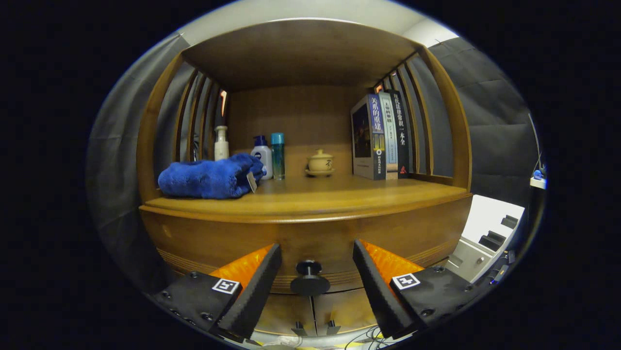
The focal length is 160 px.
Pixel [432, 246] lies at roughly 171 millimeters from the camera.
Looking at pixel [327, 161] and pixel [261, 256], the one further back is pixel [327, 161].
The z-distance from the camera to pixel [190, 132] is 268 millimeters.
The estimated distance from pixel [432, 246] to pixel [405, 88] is 410 millimeters.
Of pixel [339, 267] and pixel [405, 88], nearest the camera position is pixel [339, 267].
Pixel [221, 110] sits 408 millimeters from the camera.
